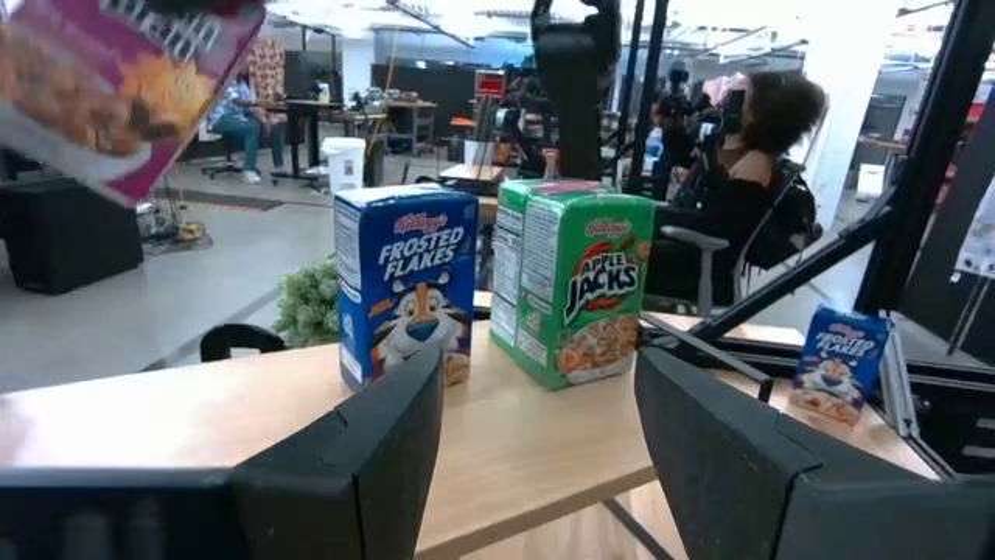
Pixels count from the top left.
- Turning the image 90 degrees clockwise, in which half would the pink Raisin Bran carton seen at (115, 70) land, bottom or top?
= top
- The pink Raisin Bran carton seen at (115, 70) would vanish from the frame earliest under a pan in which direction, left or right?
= right
